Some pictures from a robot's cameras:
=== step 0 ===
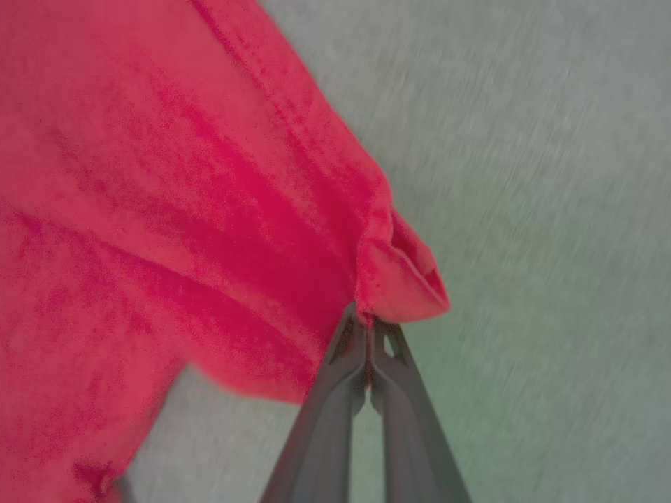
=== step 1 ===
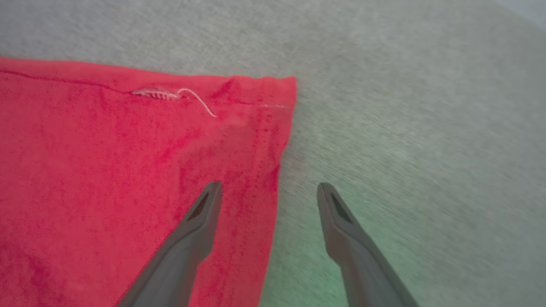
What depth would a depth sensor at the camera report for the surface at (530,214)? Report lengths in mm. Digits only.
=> 147
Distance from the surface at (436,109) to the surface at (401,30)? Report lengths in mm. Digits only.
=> 56
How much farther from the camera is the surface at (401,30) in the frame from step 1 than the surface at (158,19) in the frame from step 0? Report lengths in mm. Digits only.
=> 22
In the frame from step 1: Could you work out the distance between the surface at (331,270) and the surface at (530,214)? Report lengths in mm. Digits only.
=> 132
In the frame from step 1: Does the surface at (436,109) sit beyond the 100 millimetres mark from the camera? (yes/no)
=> Yes.
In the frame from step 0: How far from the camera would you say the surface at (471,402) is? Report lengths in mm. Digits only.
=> 143
